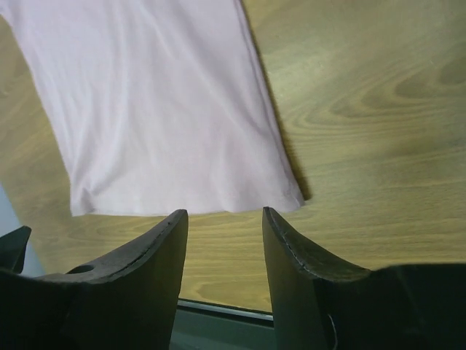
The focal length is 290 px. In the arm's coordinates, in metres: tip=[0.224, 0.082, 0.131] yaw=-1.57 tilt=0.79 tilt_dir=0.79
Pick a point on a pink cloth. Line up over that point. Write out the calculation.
Pink cloth: at (151, 85)
Going straight down, the gripper lands at: (305, 163)
Offset right in the image ≈ -0.168 m
Offset up in the image ≈ 0.057 m
Image right, in the arm's axes = (cos(yaw), sin(yaw)) = (cos(-1.57), sin(-1.57)) = (0.001, -1.000)
Image up, in the arm's axes = (-sin(yaw), cos(yaw)) = (1.000, 0.001)
Move = offset right × image right + offset up × image up = -0.168 × (0.001, -1.000) + 0.057 × (1.000, 0.001) = (0.057, 0.168) m
Goal = tip + move = (0.224, 0.082) + (0.057, 0.168) = (0.281, 0.250) m
Distance to move = √(0.057² + 0.168²) = 0.177 m
Lined up before the move (within 0.02 m)? 0.177 ≥ 0.02, so no
